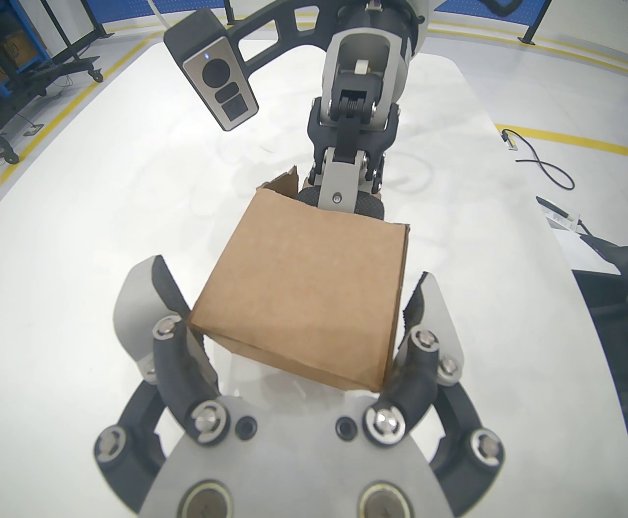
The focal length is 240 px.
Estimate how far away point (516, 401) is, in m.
0.147
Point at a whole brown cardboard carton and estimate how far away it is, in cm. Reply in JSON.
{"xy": [301, 292], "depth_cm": 9.6}
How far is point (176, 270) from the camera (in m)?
0.193
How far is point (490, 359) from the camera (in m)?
0.161
